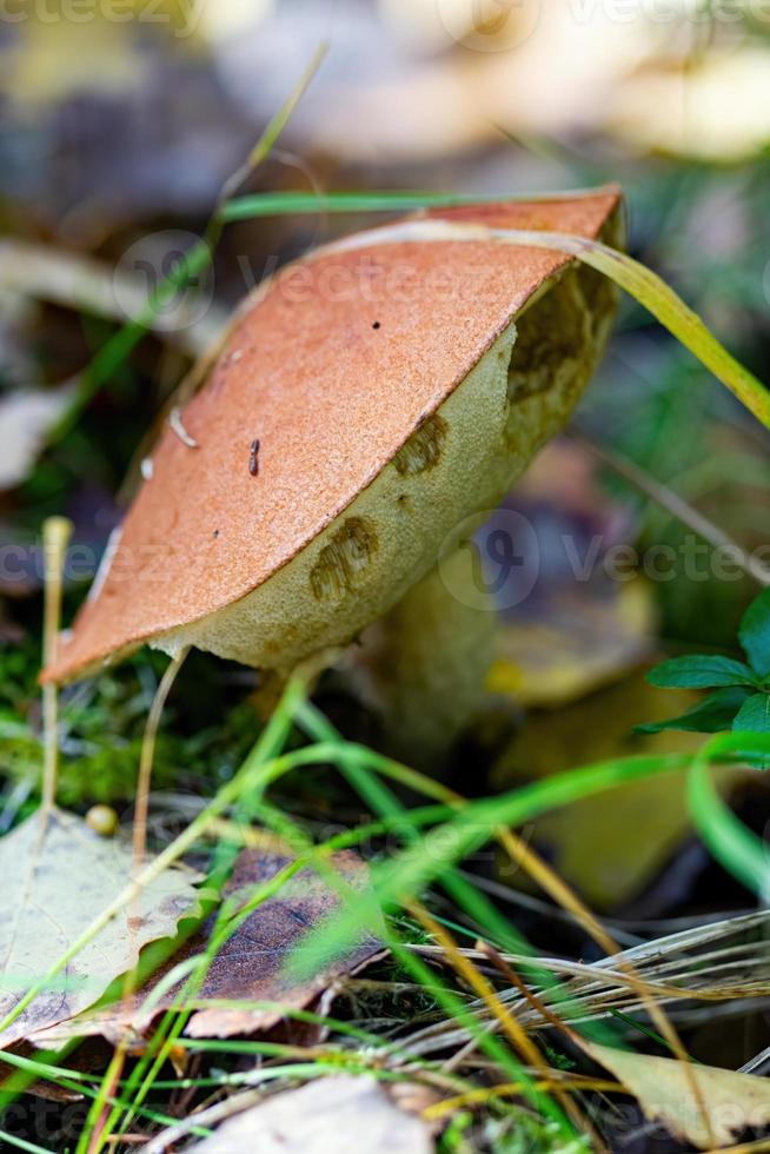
The mushroom stem at 426,663 has a depth from the camera of 0.25 m.
The mushroom stem at 426,663 has a width of 0.02 m.
From the lens, the fallen leaf at 245,960 is about 0.18 m away.
The actual length of the orange mushroom cap at 311,415 is close to 0.09 m.
